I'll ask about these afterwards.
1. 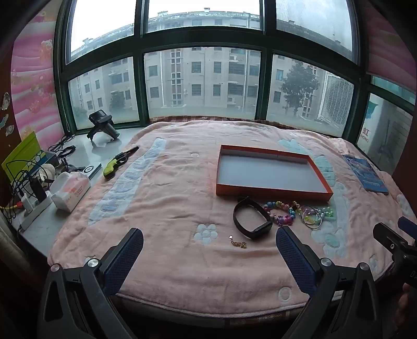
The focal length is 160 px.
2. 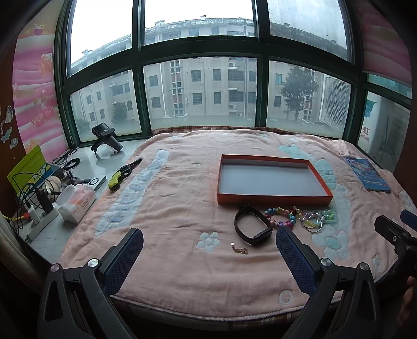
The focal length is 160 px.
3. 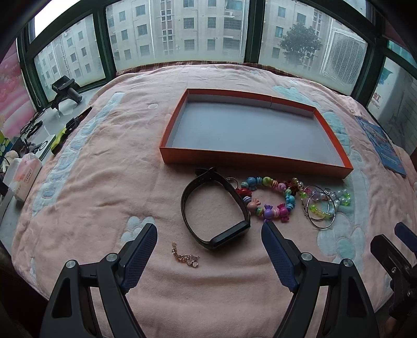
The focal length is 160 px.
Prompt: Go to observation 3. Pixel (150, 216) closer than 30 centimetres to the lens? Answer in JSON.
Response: {"estimate": true}

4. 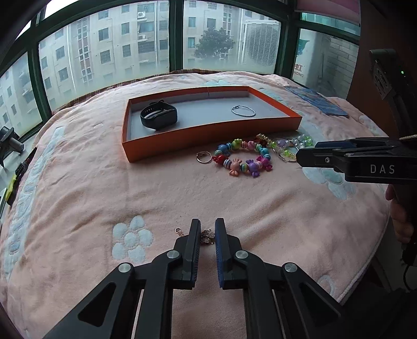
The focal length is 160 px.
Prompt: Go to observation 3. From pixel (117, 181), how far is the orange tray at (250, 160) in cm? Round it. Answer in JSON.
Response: {"estimate_cm": 18}

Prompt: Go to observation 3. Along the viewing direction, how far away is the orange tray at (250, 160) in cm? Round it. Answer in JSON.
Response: {"estimate_cm": 19}

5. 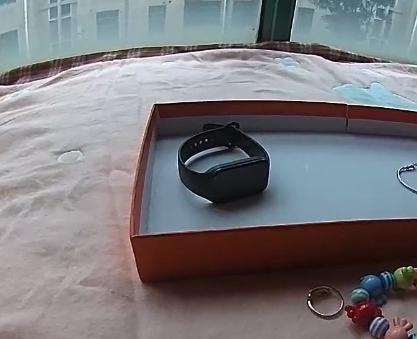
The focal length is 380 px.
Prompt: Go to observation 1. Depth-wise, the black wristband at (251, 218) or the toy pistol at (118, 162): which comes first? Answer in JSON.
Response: {"estimate": "black wristband"}

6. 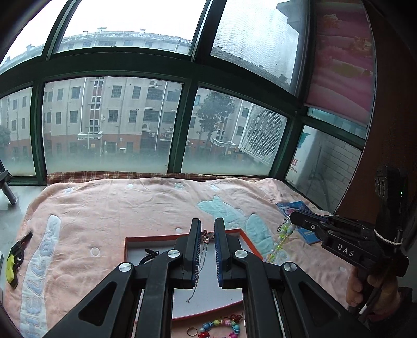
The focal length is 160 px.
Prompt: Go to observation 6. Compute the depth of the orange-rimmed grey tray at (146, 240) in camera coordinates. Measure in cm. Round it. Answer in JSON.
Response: {"estimate_cm": 32}

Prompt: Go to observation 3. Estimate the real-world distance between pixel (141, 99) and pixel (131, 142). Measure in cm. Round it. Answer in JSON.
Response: {"estimate_cm": 17}

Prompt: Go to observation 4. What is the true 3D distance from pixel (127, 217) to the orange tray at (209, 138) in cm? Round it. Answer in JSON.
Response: {"estimate_cm": 14}

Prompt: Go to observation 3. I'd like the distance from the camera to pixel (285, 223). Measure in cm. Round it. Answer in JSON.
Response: {"estimate_cm": 17}

